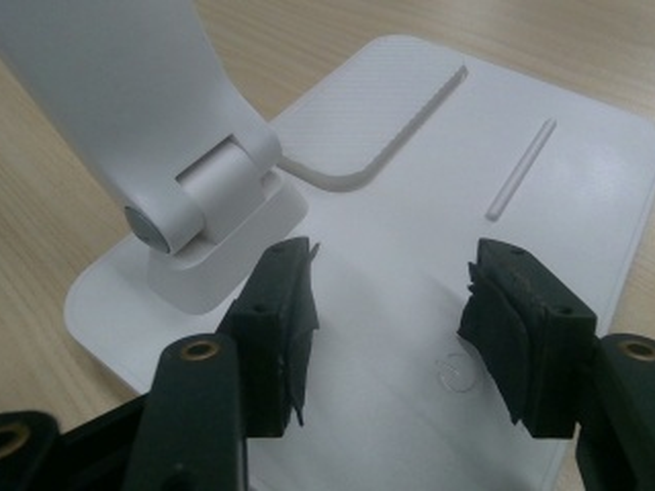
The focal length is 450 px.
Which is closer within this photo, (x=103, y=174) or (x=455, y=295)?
(x=103, y=174)

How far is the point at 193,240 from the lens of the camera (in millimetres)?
109

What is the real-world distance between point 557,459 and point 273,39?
22.3 centimetres

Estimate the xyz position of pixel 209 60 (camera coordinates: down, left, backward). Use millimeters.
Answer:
(-42, 26, -101)

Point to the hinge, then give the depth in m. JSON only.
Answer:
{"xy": [195, 195], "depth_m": 0.101}

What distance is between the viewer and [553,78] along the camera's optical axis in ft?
0.644

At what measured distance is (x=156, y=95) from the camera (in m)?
0.094

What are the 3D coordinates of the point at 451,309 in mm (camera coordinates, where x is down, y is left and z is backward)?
(16, -31, -111)

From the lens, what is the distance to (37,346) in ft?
0.427

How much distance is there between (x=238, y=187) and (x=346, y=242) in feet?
0.112

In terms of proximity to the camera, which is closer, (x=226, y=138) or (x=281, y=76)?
(x=226, y=138)

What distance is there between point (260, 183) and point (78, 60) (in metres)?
0.046

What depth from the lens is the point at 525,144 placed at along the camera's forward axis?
146 mm

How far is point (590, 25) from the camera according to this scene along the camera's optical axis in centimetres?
22.5

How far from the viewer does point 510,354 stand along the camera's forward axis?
0.242 feet

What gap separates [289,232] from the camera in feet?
0.421

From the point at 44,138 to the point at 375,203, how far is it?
14.8cm
